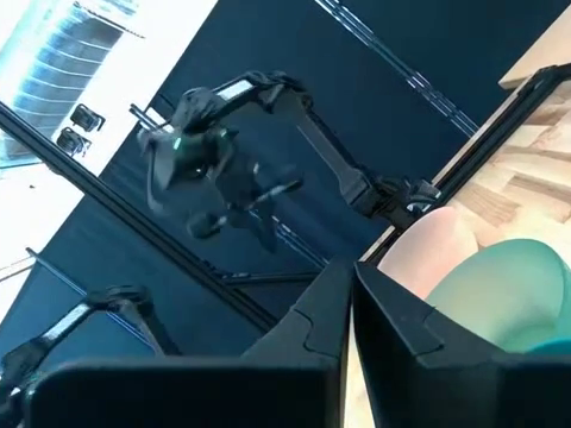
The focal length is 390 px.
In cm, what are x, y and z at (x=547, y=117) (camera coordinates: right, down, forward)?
(42.1, -15.5, 58.2)

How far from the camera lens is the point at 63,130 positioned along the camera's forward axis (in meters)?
2.936

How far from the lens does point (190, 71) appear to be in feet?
5.499

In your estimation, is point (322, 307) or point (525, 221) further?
point (525, 221)

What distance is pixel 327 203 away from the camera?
5.316 feet

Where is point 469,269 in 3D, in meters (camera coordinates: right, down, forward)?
(0.179, 0.054, 0.361)

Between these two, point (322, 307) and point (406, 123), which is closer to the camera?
point (322, 307)

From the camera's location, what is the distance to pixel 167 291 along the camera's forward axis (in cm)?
185.7

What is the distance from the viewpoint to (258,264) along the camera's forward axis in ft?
5.691

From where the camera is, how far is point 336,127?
1.601 metres

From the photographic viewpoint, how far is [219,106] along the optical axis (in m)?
0.620

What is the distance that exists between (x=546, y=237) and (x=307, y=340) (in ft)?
1.411

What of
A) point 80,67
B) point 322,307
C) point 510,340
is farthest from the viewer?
point 80,67

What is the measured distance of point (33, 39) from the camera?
8.073 ft

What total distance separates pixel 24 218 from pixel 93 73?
3.858 ft

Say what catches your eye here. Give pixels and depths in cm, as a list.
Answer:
- green bowl (516, 296): 33.6 cm

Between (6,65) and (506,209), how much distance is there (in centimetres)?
288.3

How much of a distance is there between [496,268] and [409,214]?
1.323 ft
